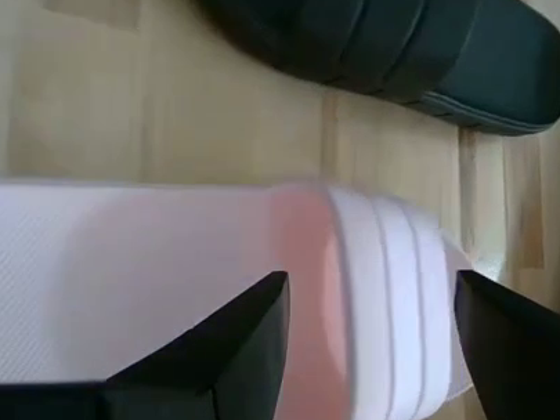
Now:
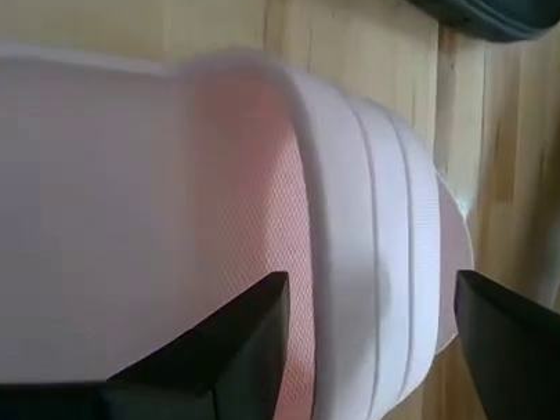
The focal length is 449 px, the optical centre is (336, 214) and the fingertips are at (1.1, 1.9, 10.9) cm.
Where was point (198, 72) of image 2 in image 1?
[274, 192]
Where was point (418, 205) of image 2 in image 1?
[427, 271]
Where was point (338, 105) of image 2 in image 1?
[365, 206]
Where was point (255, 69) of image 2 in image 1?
[308, 190]
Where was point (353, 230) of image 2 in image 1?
[372, 290]
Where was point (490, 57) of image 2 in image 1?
[507, 146]
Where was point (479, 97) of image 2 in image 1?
[499, 179]
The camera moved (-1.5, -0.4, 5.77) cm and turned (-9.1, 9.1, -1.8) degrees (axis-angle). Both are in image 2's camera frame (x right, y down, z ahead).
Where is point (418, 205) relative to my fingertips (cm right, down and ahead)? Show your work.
Match in image 1: (427, 271)
Lens distortion: small
Corrected for the turn = (427, 271) rotated by (9.1, -9.1, 1.8) degrees = (353, 200)
Parallax in x = 353 - 418 = -65 px
Pixels from centre = 353 - 336 = 17 px
Depth = (focal length · move right - pixels from centre · move ahead) / parallax = (449 · (-1.5) - 17 · 5.77) / (-65) = (-673.5 - 98.09) / (-65) = -771.59 / (-65) = 11.9 cm
Right of the camera = (x - centre x) · depth / focal length = (418 - 336) · 11.9 / 449 = 2.2 cm
Down from the camera = (y - centre y) · depth / focal length = (205 - 214) · 11.9 / 449 = -0.2 cm
From the fingertips = (right, down, depth) - fingertips = (2.2, -0.2, 11.9) - (1.1, 1.9, 10.9) = (1.1, -2.1, 1.0) cm
Would closing now pinch that exact spot? no
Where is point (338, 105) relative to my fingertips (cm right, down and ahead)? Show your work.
Match in image 1: (365, 206)
Lens distortion: small
Corrected for the turn = (365, 206) rotated by (9.1, -9.1, 1.8) degrees = (295, 133)
Parallax in x = 295 - 338 = -43 px
Pixels from centre = 295 - 336 = -41 px
Depth = (focal length · move right - pixels from centre · move ahead) / parallax = (449 · (-1.5) - (-41) · 5.77) / (-43) = (-673.5 - (-236.57)) / (-43) = -436.93 / (-43) = 10.2 cm
Right of the camera = (x - centre x) · depth / focal length = (338 - 336) · 10.2 / 449 = 0.0 cm
Down from the camera = (y - centre y) · depth / focal length = (105 - 214) · 10.2 / 449 = -2.5 cm
From the fingertips = (right, down, depth) - fingertips = (0.0, -2.5, 10.2) - (1.1, 1.9, 10.9) = (-1.1, -4.4, -0.7) cm
Would closing now pinch that exact spot? no
